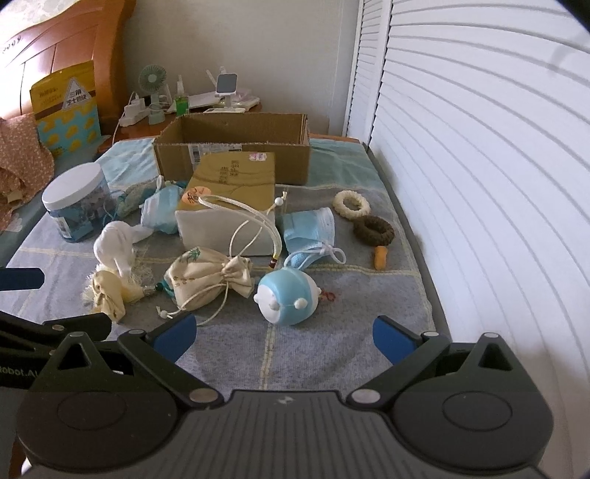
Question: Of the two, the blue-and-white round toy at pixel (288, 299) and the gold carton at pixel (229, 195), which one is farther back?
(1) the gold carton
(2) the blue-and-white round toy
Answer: (1) the gold carton

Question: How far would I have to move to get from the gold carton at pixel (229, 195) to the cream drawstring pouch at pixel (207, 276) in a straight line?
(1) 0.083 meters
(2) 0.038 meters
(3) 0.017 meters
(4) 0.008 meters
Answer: (1) 0.083 meters

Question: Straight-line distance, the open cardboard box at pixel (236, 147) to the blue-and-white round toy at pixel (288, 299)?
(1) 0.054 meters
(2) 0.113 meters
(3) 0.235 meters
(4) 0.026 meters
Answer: (3) 0.235 meters

